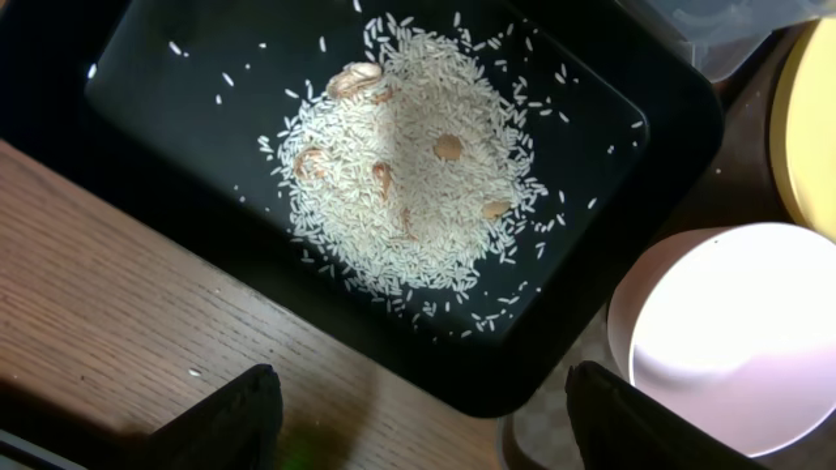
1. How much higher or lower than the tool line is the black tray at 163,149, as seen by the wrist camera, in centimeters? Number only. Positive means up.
1.9
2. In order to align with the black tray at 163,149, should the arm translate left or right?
left
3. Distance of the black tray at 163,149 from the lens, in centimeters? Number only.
20.8
